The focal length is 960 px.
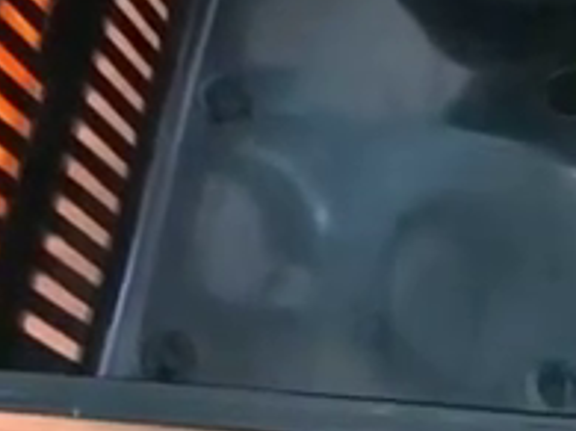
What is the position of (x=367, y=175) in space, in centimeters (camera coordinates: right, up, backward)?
(1.4, 0.7, -16.9)

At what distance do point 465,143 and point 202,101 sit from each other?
0.050 m

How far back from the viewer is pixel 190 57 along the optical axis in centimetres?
18.8

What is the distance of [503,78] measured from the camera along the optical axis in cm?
17.2

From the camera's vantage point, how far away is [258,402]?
99 mm

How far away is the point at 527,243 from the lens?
156 mm

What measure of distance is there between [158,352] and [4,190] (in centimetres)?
4.0

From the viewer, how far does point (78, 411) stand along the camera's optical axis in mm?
101

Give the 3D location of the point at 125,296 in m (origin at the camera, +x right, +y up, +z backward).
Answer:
(-0.029, -0.014, -0.167)

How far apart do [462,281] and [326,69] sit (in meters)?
0.050

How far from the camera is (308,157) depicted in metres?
0.173

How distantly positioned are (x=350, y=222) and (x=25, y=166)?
0.055 meters

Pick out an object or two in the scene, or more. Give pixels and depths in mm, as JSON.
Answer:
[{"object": "black basket", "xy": [432, 149], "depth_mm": 169}]

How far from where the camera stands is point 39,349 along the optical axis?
147 millimetres

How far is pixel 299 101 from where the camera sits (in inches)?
7.05
